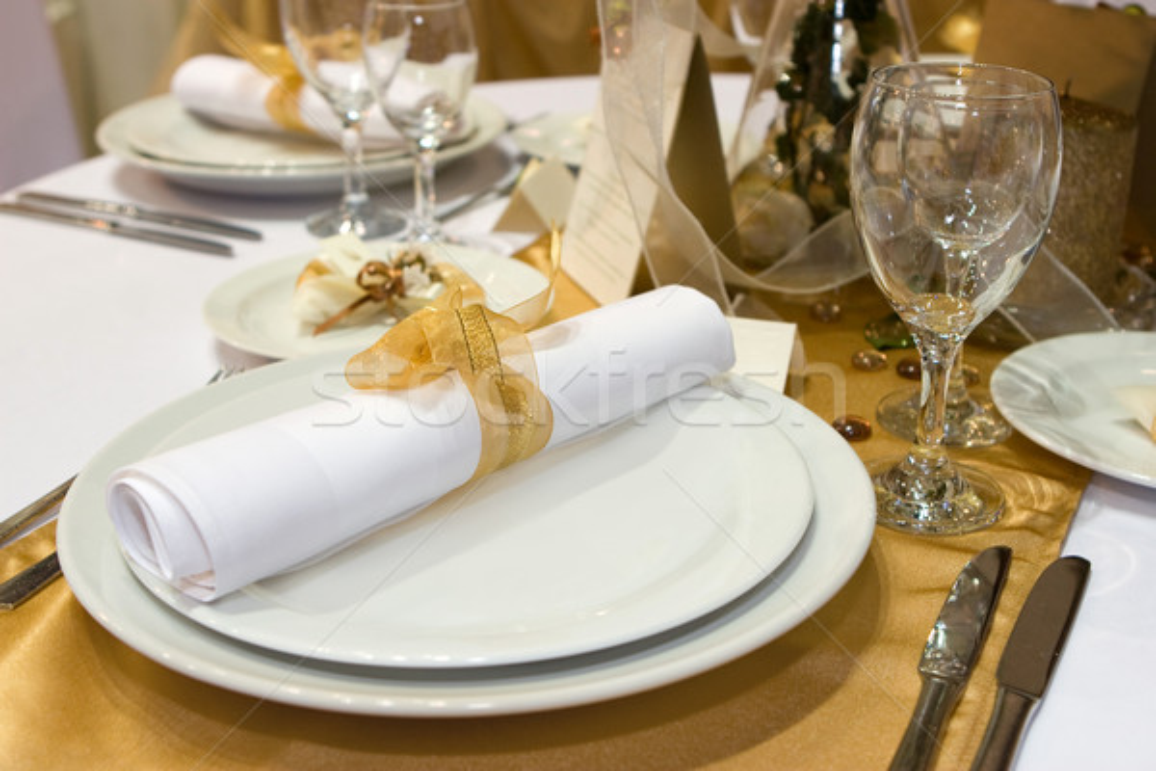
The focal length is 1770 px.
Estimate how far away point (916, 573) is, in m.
0.626
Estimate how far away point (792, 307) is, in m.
0.877
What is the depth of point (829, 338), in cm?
83.8
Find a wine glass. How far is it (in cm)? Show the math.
Pixel: (948, 245)
Edges: (929, 531), (960, 64)
Apparent span = √((960 − 929)² + (531 − 64)²) = 468 px
Actual span ≈ 16.7 cm
Depth = focal length × actual span / apparent span = 1770 × 16.7 / 468 = 63.2 cm
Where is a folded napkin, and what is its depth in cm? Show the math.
Pixel: (392, 450)
Edges: (126, 548), (727, 328)
Apparent span = √((727 − 126)² + (548 − 328)²) = 640 px
Actual span ≈ 21.3 cm
Depth = focal length × actual span / apparent span = 1770 × 21.3 / 640 = 58.9 cm
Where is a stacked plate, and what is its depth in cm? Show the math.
Pixel: (509, 559)
Edges: (81, 600), (873, 525)
Apparent span = √((873 − 81)² + (600 − 525)²) = 796 px
Actual span ≈ 25.9 cm
Depth = focal length × actual span / apparent span = 1770 × 25.9 / 796 = 57.6 cm
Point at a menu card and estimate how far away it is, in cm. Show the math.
Pixel: (652, 174)
Edges: (629, 293), (667, 24)
Apparent span = √((667 − 629)² + (293 − 24)²) = 272 px
Actual span ≈ 13.0 cm
Depth = focal length × actual span / apparent span = 1770 × 13.0 / 272 = 84.6 cm
